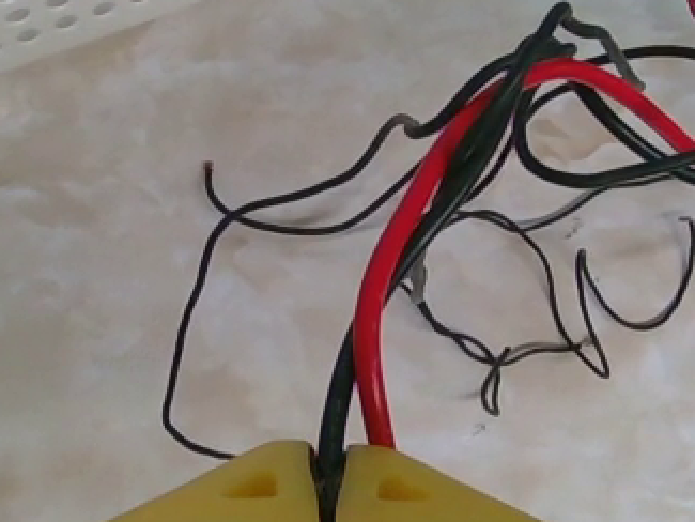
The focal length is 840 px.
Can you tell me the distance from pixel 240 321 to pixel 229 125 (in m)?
0.077

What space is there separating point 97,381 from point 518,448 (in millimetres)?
147

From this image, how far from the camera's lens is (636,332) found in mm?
313

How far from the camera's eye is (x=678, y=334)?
314 mm

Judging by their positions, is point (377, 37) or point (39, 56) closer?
point (39, 56)

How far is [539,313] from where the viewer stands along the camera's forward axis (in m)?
0.312

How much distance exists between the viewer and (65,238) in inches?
12.02

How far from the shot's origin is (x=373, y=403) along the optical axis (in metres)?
0.094

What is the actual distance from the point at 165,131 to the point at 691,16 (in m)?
0.227

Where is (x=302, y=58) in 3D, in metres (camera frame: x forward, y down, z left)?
(0.334, -0.082, 0.018)

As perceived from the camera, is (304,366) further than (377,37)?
No

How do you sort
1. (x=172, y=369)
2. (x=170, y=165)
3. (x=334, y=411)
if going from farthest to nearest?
(x=170, y=165) → (x=172, y=369) → (x=334, y=411)

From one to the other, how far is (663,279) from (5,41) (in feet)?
0.851

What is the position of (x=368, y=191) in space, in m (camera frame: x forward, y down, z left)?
(0.320, -0.027, -0.008)

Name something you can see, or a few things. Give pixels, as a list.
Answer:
- black cable (351, 356)
- red cable (403, 240)

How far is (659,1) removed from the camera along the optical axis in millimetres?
355

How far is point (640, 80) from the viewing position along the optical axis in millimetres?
341

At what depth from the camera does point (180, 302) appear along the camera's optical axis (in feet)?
0.992
